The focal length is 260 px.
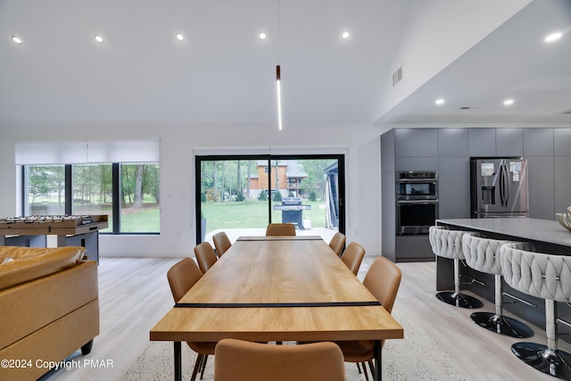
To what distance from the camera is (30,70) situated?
4.18 meters

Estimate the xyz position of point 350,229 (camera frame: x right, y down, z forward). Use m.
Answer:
(1.29, 0.78, 5.20)

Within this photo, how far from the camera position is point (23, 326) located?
1597 mm

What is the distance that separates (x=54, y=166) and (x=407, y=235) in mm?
7183

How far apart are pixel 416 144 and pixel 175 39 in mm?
4200

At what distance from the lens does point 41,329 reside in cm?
170

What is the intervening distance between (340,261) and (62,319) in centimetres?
207

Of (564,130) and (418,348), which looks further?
(564,130)

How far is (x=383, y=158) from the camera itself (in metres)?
5.08

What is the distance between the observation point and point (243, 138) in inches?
206

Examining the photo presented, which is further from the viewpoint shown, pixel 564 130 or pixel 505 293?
pixel 564 130

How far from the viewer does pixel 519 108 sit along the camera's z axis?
437cm

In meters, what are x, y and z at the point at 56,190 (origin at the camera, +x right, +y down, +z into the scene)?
(-4.85, 0.00, 5.52)

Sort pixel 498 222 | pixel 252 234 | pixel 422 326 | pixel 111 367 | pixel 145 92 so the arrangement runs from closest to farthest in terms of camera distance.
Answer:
pixel 111 367 < pixel 422 326 < pixel 498 222 < pixel 145 92 < pixel 252 234

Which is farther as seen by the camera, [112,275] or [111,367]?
[112,275]

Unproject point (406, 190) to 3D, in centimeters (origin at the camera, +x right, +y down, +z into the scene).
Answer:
(213, 0, 459)

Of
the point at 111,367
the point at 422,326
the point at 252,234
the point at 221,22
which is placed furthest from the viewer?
the point at 252,234

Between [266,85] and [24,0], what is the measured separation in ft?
10.9

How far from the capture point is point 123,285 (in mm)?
3666

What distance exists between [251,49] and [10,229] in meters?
4.30

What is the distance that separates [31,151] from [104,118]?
1.82 metres

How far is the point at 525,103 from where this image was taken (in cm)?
415

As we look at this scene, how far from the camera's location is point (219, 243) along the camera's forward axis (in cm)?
280
